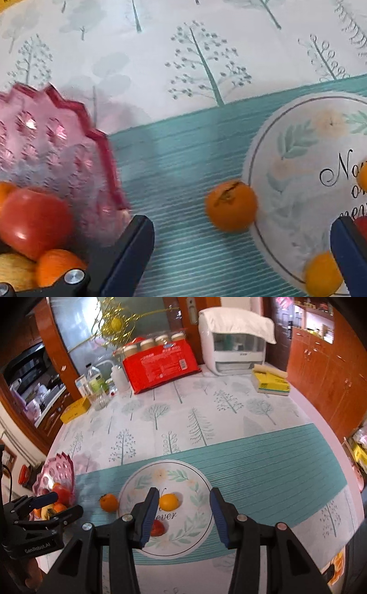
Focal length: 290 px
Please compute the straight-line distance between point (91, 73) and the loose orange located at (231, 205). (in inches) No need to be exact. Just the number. 9
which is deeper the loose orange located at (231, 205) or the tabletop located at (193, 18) tabletop
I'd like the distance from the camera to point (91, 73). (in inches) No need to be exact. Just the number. 12
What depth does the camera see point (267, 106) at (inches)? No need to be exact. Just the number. 10
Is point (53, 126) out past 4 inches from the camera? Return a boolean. true
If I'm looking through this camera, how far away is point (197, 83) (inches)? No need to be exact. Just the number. 11
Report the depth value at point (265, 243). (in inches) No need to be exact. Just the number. 8
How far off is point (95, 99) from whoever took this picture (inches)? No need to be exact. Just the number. 12
